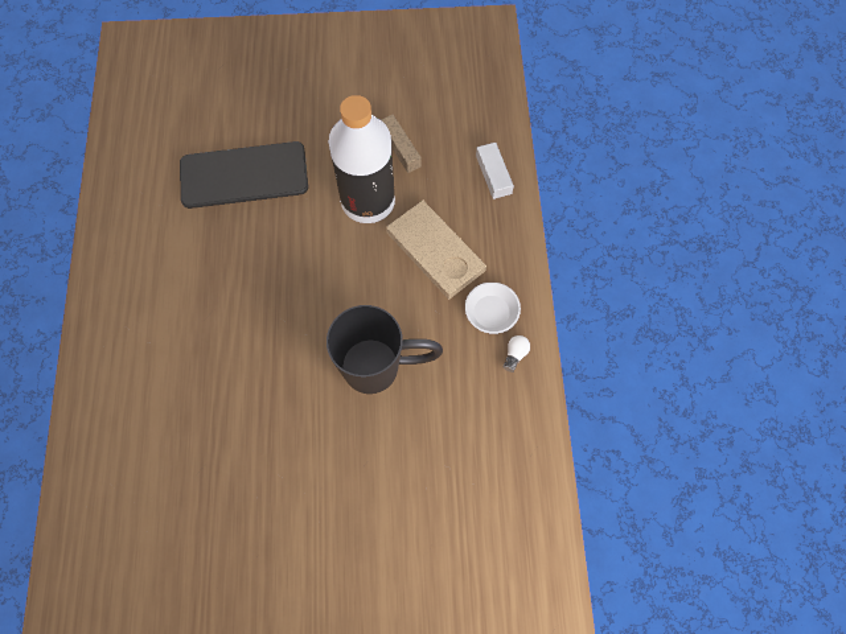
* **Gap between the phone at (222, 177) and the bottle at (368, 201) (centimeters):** 4
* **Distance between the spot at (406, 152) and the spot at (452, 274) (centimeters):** 16
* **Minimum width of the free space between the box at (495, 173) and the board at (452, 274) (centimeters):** 7
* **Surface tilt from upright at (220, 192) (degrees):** 90
